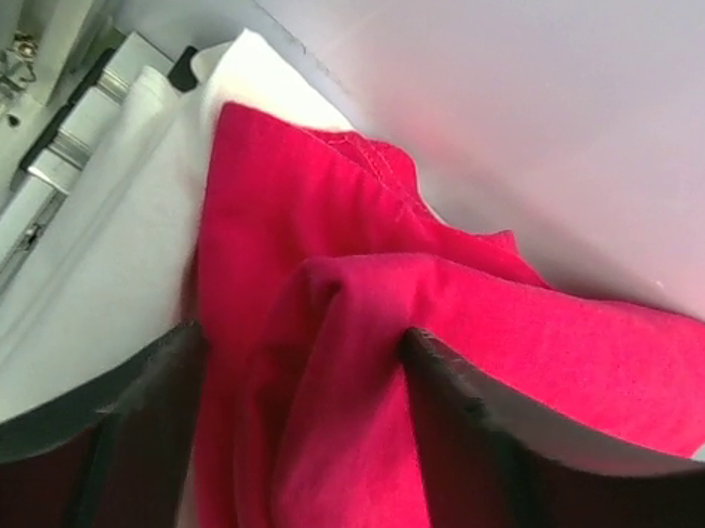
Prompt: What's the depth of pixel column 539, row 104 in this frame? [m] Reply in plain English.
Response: The camera is separated from pixel column 539, row 104 by 0.171m.

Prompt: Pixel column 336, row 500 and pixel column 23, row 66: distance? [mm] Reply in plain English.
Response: The Euclidean distance from pixel column 336, row 500 to pixel column 23, row 66 measures 176mm.

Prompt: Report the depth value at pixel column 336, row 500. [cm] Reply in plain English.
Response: Seen from the camera, pixel column 336, row 500 lies at a depth of 12.9cm.

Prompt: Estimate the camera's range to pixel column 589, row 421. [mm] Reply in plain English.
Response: The range from the camera to pixel column 589, row 421 is 189mm.

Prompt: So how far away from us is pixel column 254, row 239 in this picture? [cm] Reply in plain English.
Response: The camera is separated from pixel column 254, row 239 by 15.1cm.

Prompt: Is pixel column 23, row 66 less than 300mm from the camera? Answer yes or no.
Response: Yes

